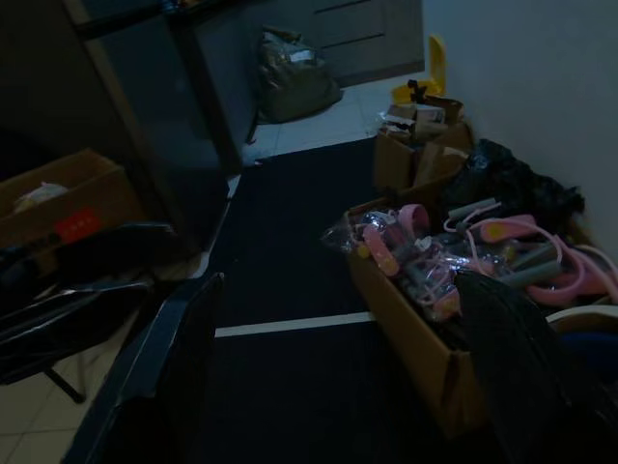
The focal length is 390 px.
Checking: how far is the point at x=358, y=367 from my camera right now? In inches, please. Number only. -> 35.6
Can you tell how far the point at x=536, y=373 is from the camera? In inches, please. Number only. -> 2.8
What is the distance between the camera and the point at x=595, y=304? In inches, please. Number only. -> 23.9
